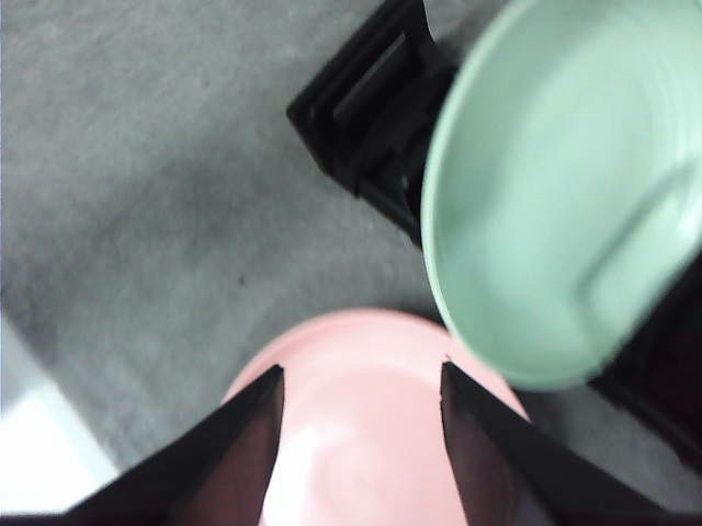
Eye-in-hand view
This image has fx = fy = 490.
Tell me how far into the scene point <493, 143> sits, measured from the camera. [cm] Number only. 23.0
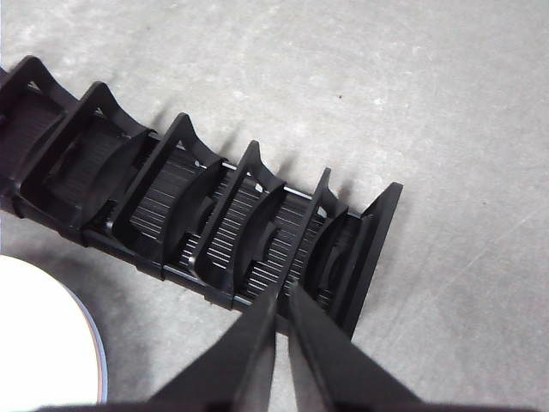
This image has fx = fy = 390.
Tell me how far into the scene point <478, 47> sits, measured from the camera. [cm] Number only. 43.2
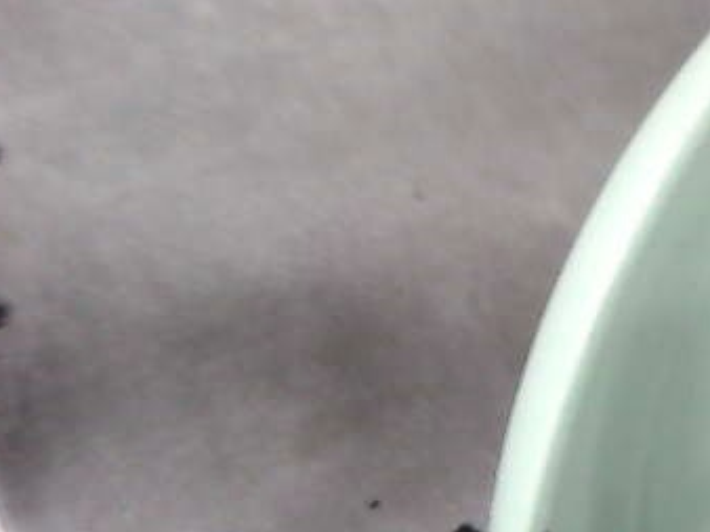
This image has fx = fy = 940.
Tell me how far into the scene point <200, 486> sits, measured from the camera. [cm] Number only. 45.9
